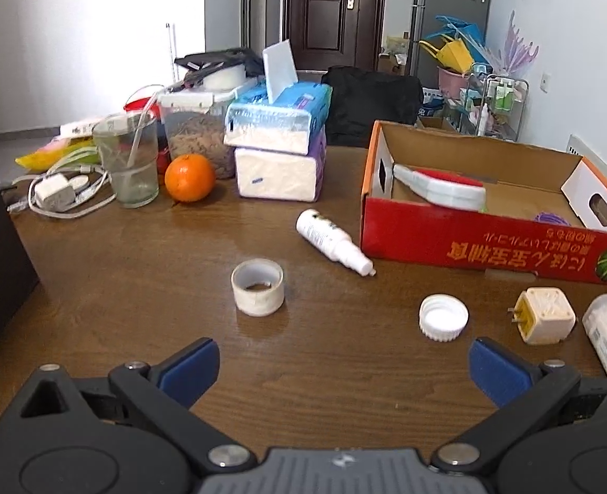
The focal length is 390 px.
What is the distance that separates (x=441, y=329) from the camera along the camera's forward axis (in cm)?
29.9

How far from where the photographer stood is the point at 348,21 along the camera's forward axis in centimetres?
408.7

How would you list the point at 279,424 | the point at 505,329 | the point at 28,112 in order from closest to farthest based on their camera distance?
the point at 279,424 < the point at 505,329 < the point at 28,112

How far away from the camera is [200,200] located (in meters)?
0.495

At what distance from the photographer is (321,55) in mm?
4393

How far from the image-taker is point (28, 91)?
278.0cm

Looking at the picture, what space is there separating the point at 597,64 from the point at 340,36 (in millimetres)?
3692

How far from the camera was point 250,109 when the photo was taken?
426mm

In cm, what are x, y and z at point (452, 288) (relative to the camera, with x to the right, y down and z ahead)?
(14.2, 4.0, 35.8)

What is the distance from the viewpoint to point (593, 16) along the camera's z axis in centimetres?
103.2

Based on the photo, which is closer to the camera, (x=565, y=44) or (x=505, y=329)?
(x=505, y=329)

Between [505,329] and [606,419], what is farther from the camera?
[505,329]

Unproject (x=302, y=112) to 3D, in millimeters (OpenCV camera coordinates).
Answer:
(-3, -147, 416)

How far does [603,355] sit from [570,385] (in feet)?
0.907

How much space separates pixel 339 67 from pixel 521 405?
6.109ft

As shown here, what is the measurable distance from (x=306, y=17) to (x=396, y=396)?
4.793 metres

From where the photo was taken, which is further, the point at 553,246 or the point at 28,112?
the point at 28,112

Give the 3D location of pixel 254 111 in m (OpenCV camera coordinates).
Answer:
(-0.058, -0.152, 0.427)

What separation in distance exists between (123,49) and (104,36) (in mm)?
220

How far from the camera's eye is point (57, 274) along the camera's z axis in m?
0.377

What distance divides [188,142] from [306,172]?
0.585ft

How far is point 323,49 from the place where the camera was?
4.338 m

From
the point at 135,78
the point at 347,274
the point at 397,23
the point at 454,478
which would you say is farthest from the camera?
the point at 397,23
